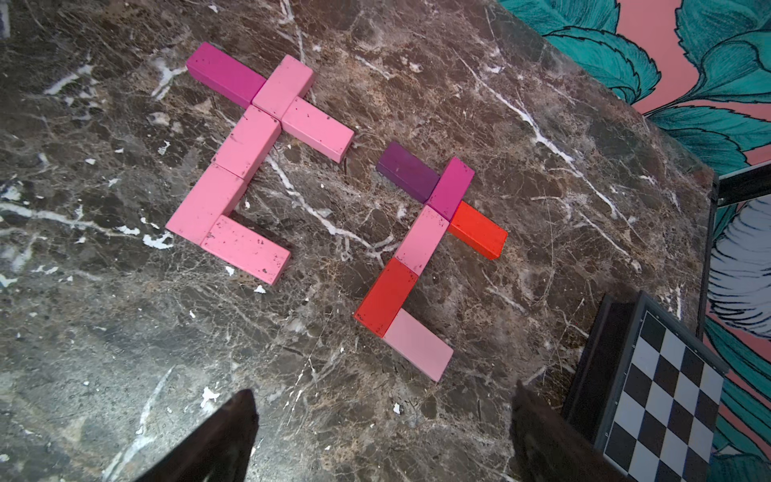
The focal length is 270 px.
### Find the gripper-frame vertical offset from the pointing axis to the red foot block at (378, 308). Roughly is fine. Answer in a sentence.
The up/down move of the end effector in its own frame that lines it up with the red foot block at (378, 308) is 0.06 metres down.

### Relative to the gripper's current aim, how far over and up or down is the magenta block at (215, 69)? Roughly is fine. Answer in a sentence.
Aiming the tool tip at the magenta block at (215, 69) without moving forward requires 0.15 metres left and 0.11 metres up.

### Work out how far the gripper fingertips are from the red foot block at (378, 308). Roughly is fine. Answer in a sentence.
Measured from the fingertips, the red foot block at (378, 308) is 0.14 metres away.

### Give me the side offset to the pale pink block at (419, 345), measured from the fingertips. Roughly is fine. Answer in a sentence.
The lateral move that lines the hand up with the pale pink block at (419, 345) is 0.03 metres right.

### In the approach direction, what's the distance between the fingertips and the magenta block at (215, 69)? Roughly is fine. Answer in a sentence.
In the gripper's forward direction, the gap from the tips to the magenta block at (215, 69) measures 0.21 metres.

